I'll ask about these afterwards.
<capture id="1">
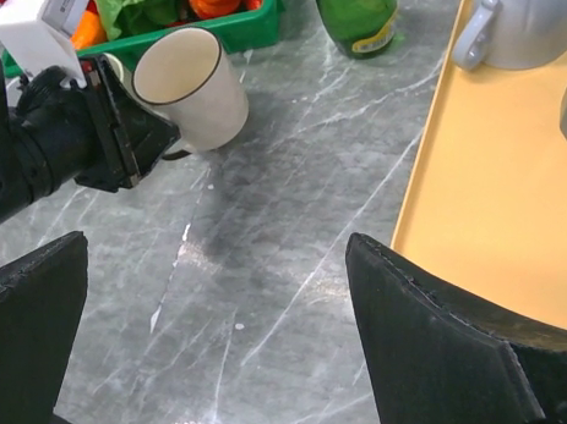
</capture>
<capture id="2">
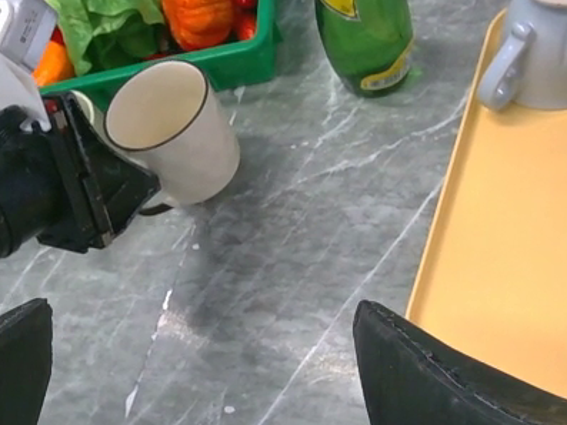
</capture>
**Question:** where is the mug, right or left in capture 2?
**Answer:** right

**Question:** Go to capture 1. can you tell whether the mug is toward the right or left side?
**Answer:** right

